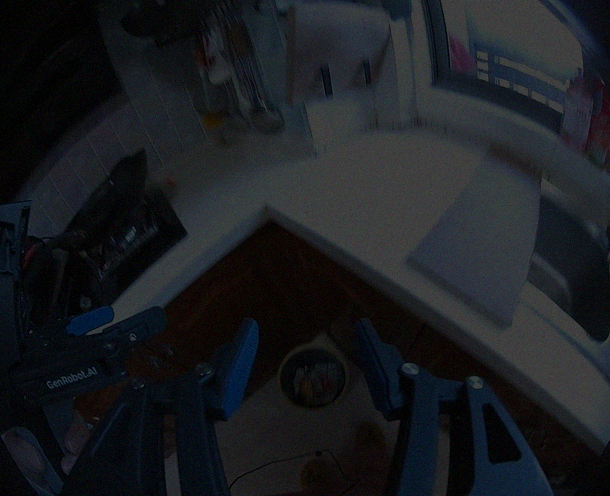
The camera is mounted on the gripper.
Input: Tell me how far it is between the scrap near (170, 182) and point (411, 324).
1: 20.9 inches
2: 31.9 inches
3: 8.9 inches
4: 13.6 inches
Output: 2
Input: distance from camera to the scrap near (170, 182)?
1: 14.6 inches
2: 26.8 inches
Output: 2
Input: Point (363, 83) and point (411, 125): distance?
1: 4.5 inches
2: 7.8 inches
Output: 2
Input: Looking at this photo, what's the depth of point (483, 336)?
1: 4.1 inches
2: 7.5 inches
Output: 2
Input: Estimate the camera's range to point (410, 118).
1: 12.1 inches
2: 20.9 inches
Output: 2
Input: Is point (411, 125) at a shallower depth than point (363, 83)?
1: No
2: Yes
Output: 1
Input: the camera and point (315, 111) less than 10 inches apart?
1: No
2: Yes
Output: 1
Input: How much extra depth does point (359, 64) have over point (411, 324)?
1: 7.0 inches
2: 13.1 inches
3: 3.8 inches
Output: 3
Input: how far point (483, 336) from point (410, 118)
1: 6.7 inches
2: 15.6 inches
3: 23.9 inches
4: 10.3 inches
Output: 3
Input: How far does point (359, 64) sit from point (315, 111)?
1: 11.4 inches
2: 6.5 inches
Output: 2
